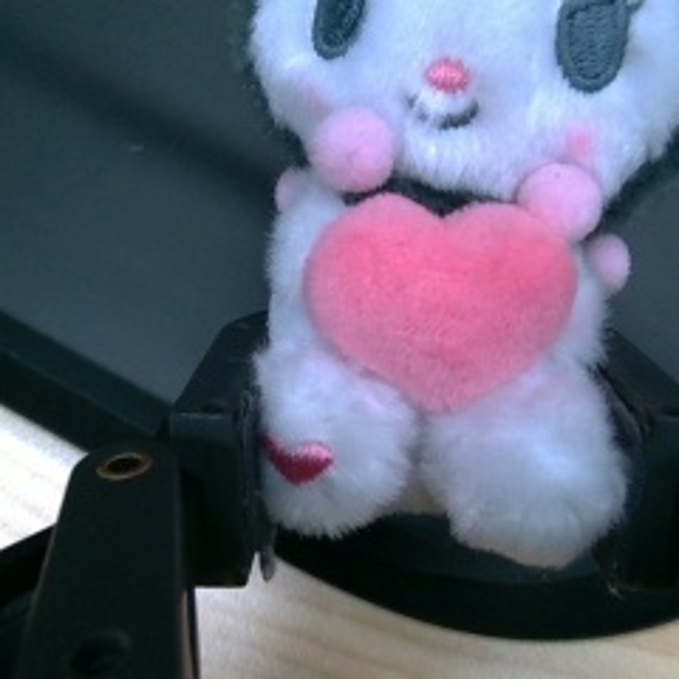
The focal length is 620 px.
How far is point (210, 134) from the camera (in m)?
0.15
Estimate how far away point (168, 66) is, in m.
0.15
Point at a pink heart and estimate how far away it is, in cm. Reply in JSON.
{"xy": [437, 292], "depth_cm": 5.6}
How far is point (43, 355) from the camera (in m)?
0.14
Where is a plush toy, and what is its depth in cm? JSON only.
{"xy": [488, 117], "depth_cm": 6.0}
